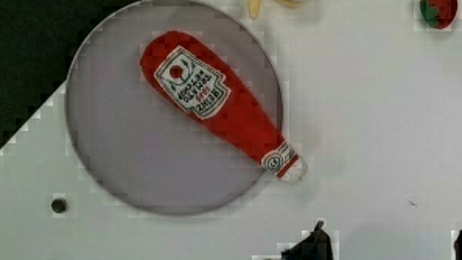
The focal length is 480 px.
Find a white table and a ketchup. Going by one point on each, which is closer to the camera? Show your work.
White table: at (447, 128), depth ≈ 55.6 cm
Ketchup: at (220, 101), depth ≈ 49.9 cm
Comparison: 49.9 < 55.6
Answer: ketchup
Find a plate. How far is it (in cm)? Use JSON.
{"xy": [122, 151], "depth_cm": 52.2}
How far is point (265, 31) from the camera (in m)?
0.541
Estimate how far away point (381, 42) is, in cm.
54.0
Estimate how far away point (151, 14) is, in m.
0.507
